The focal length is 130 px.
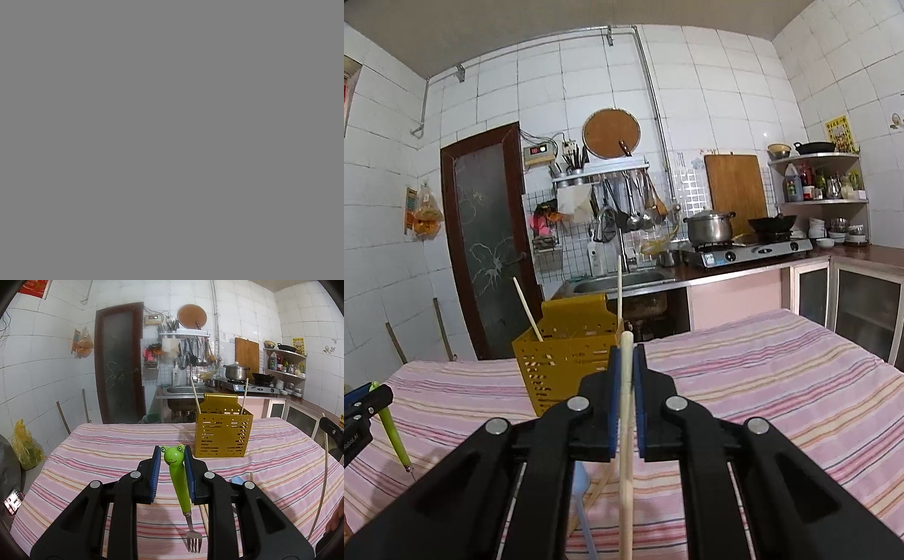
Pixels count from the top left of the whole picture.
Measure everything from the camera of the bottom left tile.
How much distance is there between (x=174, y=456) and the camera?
0.105m

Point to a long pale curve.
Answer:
[324, 485]

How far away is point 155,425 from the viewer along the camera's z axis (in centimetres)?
53.8

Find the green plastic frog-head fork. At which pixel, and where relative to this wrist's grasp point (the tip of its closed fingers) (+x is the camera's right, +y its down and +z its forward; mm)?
[177,474], offset (5, 14, -24)

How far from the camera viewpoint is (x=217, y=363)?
1489 mm

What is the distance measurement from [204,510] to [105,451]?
0.320 m

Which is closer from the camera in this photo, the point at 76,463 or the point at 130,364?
the point at 76,463

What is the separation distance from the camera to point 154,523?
0.175m

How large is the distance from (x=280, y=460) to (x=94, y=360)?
1959mm

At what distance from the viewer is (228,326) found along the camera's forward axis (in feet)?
4.434

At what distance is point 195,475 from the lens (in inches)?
2.96

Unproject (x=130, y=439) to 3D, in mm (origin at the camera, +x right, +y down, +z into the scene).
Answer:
(-139, 76, 433)

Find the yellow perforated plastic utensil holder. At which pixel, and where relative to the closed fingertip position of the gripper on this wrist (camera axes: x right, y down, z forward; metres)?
(223, 435), offset (0.134, 0.012, 0.197)

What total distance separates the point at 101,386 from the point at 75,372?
0.437 m

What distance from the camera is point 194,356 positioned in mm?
1365

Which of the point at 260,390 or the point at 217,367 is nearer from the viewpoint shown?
the point at 260,390

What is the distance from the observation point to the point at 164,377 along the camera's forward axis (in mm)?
1565

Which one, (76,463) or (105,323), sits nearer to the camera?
(76,463)

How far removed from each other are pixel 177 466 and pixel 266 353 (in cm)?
224.1

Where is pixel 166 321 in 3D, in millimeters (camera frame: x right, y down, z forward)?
(-69, -1136, 1285)
